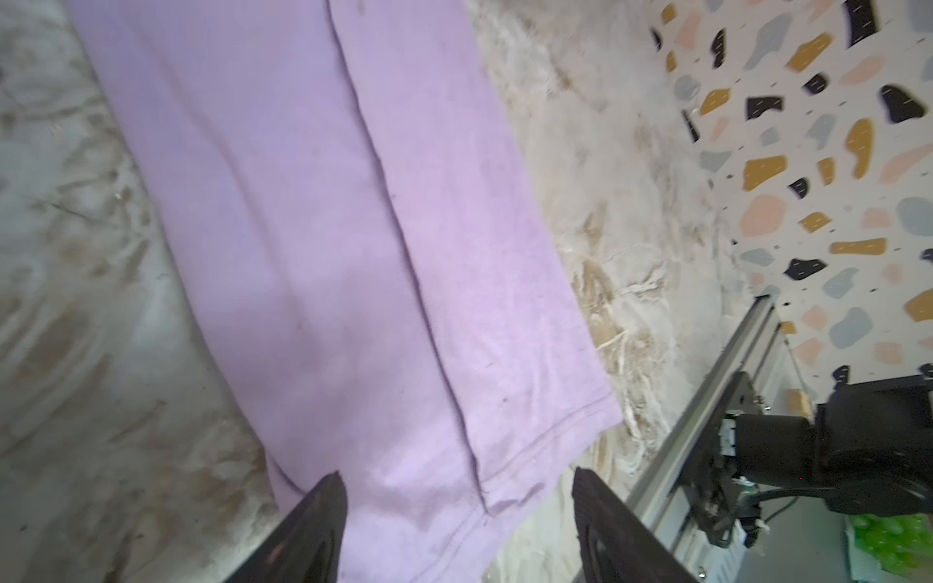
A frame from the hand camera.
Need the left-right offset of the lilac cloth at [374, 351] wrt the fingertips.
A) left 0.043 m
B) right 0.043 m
A) left 0.043 m
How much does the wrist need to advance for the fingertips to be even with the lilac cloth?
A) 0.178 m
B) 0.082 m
B) 0.082 m
